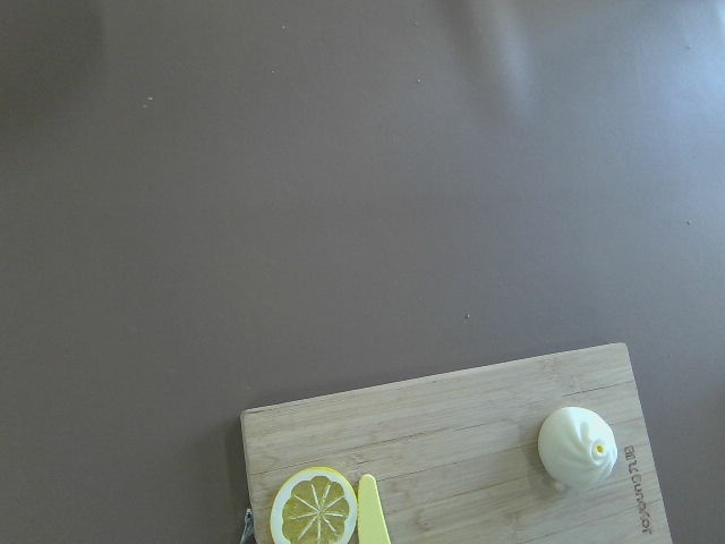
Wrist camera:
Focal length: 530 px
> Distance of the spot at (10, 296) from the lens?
33.7 centimeters
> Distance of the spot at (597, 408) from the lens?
43.5 centimeters
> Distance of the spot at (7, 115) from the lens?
35.8 centimeters
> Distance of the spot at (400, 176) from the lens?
44.4 centimeters
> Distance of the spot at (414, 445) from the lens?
38.0 centimeters
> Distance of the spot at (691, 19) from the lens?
60.7 centimeters
